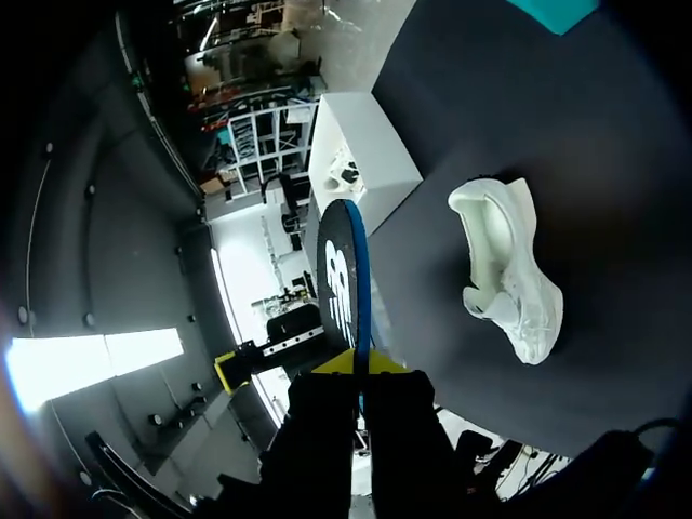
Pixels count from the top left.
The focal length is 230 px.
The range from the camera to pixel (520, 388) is 0.33 meters.
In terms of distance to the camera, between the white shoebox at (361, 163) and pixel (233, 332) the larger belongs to pixel (233, 332).
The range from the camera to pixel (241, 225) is 4.37 meters.
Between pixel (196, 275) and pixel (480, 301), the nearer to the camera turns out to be pixel (480, 301).
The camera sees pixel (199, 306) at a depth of 3.84 meters.
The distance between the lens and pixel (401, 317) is 0.78 meters.
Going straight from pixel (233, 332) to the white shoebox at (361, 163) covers 4.76 meters.
